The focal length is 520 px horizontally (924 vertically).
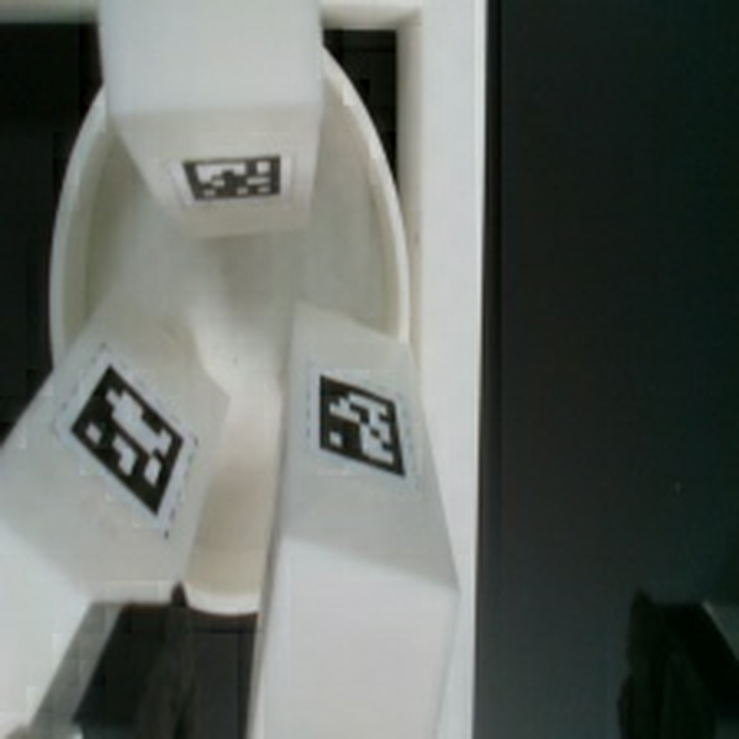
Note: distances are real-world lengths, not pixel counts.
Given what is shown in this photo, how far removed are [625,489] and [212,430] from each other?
0.564ft

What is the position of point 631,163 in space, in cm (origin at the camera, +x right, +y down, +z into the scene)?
(10.0, -4.4, 20.3)

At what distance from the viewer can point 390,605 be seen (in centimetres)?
9.4

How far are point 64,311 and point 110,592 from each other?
6.7 cm

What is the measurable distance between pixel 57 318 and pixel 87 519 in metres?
0.06

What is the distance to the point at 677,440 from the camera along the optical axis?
0.732ft

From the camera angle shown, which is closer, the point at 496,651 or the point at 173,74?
the point at 173,74

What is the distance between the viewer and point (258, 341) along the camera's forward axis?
170 mm

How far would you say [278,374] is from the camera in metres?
0.17

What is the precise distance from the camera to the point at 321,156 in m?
0.17

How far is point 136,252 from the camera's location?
160 millimetres

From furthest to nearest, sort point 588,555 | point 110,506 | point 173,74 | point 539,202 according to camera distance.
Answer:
1. point 588,555
2. point 539,202
3. point 110,506
4. point 173,74

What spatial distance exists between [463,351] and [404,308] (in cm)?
2.2

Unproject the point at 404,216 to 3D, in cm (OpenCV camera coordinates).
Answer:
(0.9, -2.7, 16.8)

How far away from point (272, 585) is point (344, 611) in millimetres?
15

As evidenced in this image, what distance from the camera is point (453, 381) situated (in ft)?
0.54

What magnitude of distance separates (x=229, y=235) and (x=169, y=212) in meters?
0.04

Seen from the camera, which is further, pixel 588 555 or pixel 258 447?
pixel 588 555

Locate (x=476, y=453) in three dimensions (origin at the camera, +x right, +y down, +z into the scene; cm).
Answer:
(3.3, 1.7, 17.0)

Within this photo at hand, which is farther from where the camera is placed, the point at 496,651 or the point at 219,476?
the point at 496,651

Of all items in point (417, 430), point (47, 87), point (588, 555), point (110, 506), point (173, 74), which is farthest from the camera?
point (588, 555)

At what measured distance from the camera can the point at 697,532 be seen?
0.23 meters

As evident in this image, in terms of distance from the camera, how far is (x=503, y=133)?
19.1 cm
